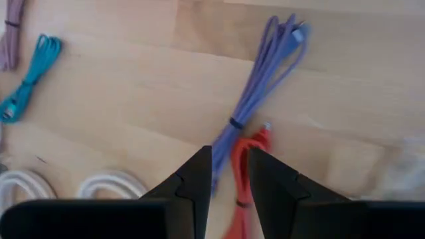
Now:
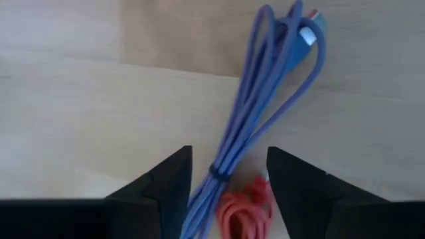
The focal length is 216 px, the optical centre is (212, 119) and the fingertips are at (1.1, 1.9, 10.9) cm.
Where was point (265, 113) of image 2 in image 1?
[267, 85]
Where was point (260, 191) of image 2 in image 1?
[263, 136]
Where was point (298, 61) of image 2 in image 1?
[290, 51]
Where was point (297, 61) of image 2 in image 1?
[289, 51]
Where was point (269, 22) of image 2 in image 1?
[275, 25]
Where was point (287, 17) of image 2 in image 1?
[286, 24]
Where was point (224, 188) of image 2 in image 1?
[238, 133]
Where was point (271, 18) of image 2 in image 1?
[276, 23]
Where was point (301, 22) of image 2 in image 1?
[293, 27]
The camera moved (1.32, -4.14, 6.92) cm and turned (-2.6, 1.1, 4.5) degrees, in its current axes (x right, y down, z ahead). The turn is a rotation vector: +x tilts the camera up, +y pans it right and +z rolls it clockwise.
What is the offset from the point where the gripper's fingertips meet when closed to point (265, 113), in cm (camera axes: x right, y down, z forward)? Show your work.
Match in image 1: (267, 85)
Lens distortion: small
With the camera's turn undone = (267, 85) rotated by (2.6, -1.1, -4.5) degrees = (260, 71)
Shift in y = 71 - 113 = -42 px
Pixels from centre = 71 - 119 = -48 px
Depth = (focal length * move down - pixels from centre * move ahead) / shift = (216 * (-4.14) - (-48) * 6.92) / (-42) = (-894.24 - (-332.16)) / (-42) = -562.08 / (-42) = 13.4 cm
Right of the camera = (x - centre x) * depth / focal length = (265 - 212) * 13.4 / 216 = 3.3 cm
Down from the camera = (y - centre y) * depth / focal length = (113 - 119) * 13.4 / 216 = -0.4 cm
Offset = (right, down, depth) - fingertips = (3.3, -0.4, 13.4) - (1.1, 1.9, 10.9) = (2.2, -2.3, 2.5) cm
Between the fingers? no
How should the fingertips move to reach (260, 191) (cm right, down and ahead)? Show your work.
Match in image 1: (263, 136)
Lens distortion: small
With the camera's turn undone = (263, 136) rotated by (2.6, -1.1, -4.5) degrees = (259, 122)
Shift in y = 122 - 191 = -69 px
Pixels from centre = 122 - 119 = 3 px
Depth = (focal length * move down - pixels from centre * move ahead) / shift = (216 * (-4.14) - 3 * 6.92) / (-69) = (-894.24 - 20.76) / (-69) = -915 / (-69) = 13.3 cm
Right of the camera = (x - centre x) * depth / focal length = (260 - 212) * 13.3 / 216 = 3.0 cm
Down from the camera = (y - centre y) * depth / focal length = (191 - 119) * 13.3 / 216 = 4.4 cm
Offset = (right, down, depth) - fingertips = (3.0, 4.4, 13.3) - (1.1, 1.9, 10.9) = (1.9, 2.5, 2.4) cm
Between the fingers? no
